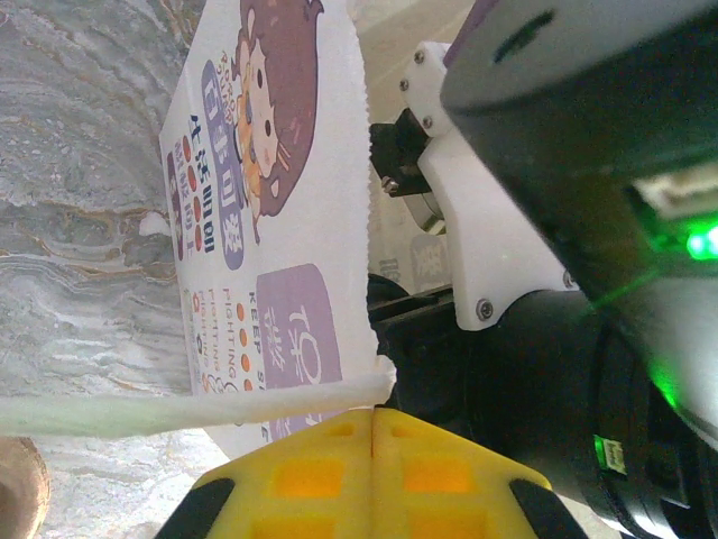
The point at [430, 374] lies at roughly 124 mm from the camera.
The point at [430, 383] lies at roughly 124 mm from the camera.
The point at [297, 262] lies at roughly 129 mm from the camera.
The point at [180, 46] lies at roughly 336 mm from the camera.
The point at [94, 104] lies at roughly 301 mm from the camera.
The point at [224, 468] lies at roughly 66 mm from the camera.
